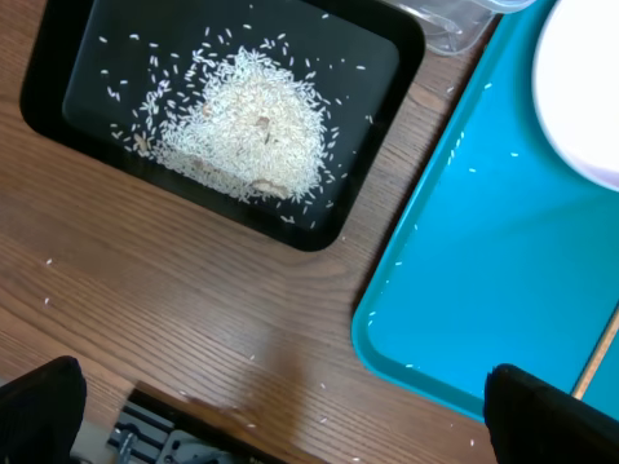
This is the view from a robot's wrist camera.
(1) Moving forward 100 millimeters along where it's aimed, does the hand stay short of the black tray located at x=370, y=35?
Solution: yes
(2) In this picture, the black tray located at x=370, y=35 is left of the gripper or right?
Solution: right
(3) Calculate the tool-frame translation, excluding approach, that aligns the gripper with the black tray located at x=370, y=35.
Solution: right 6 centimeters, up 7 centimeters
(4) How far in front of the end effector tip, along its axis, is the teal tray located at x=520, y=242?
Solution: about 24 centimeters
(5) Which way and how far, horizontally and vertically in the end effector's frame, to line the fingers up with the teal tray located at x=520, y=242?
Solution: right 19 centimeters, down 9 centimeters
